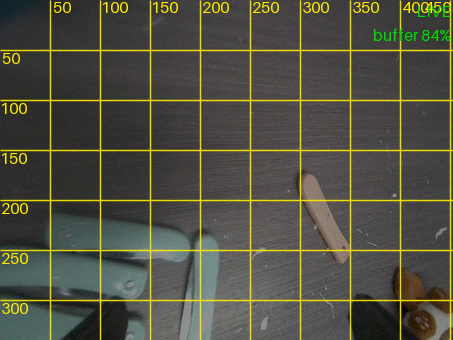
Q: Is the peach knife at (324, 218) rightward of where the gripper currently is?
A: yes
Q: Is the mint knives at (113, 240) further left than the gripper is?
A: yes
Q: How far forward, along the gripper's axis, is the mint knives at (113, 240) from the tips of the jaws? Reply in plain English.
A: 7 cm more.
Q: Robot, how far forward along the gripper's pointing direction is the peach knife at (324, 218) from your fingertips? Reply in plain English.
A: That'd be 15 cm.
